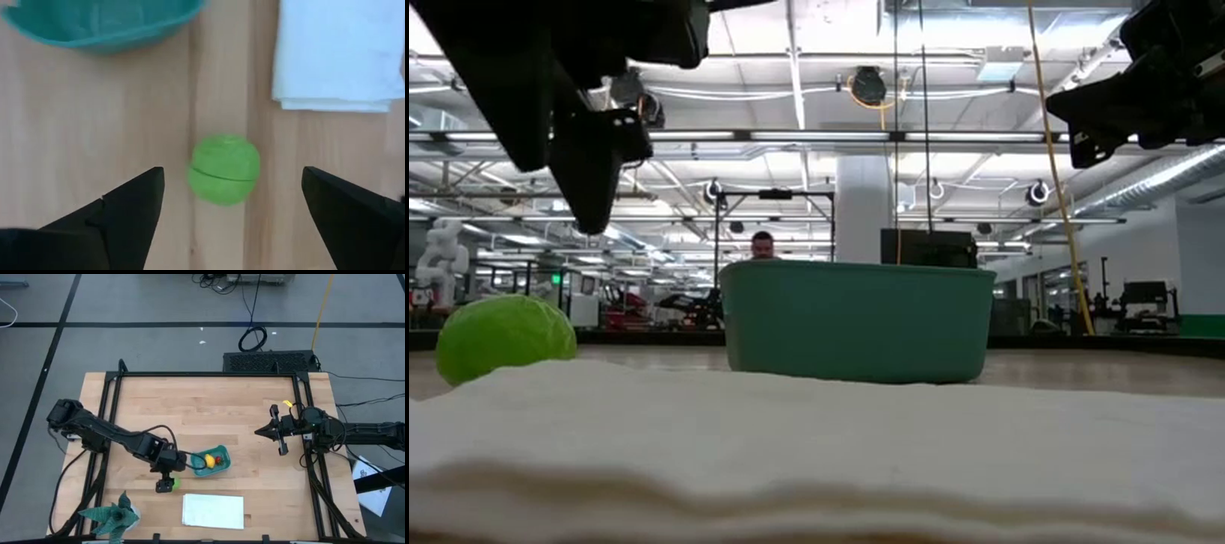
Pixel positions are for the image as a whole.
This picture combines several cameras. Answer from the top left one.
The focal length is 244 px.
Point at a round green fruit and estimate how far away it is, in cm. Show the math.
Position in the image: (223, 168)
Opposite edges: (188, 169), (260, 169)
Size in the image = 260 - 188 = 72 px
True size: about 4.8 cm
Distance from the camera = focal length * true size / size in the image = 244 * 4.8 / 72 = 16.3 cm
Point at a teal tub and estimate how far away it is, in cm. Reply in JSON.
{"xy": [100, 27], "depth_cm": 16.4}
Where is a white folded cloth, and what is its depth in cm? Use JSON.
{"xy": [340, 52], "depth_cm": 18.9}
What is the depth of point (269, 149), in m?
0.203
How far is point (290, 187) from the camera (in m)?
0.211
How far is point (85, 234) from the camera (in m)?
0.053
